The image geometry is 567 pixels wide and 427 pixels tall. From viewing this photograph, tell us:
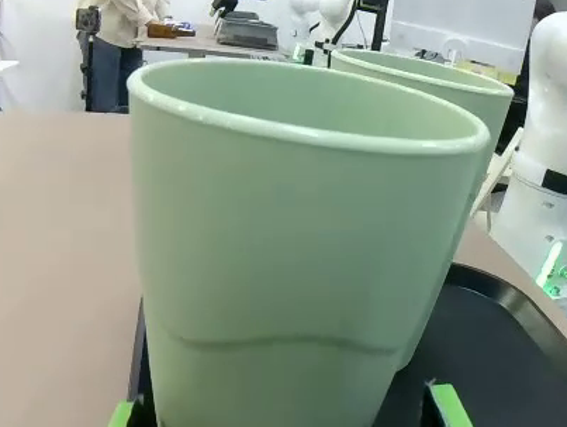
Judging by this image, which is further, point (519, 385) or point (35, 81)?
point (35, 81)

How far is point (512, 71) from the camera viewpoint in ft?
6.402

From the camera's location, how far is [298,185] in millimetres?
85

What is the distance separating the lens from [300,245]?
91 millimetres

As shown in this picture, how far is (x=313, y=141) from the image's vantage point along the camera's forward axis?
8.2cm

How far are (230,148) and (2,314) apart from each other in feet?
0.808

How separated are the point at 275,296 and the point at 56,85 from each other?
3.094 meters

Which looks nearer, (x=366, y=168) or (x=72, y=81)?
(x=366, y=168)

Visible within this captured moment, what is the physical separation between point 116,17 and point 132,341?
6.157 ft

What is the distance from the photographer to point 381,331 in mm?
108

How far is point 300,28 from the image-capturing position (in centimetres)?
255.2

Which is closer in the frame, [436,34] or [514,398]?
[514,398]

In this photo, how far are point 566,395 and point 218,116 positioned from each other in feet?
0.907

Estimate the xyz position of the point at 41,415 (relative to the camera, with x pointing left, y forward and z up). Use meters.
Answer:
(0.112, 0.204, -0.091)

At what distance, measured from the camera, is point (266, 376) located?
107mm

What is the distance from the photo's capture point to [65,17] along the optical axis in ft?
8.641

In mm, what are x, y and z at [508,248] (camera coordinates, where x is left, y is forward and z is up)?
(-311, 657, -46)

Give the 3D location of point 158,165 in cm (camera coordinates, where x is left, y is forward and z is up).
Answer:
(2.4, 9.6, 0.9)

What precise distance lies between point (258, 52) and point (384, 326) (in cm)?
193.5

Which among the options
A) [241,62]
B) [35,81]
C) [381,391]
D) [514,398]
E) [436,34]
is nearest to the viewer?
[381,391]

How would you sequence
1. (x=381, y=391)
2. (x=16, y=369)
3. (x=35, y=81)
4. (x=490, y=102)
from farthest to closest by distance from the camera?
1. (x=35, y=81)
2. (x=16, y=369)
3. (x=490, y=102)
4. (x=381, y=391)

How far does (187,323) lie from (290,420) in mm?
35

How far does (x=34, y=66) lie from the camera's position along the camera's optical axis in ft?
8.784
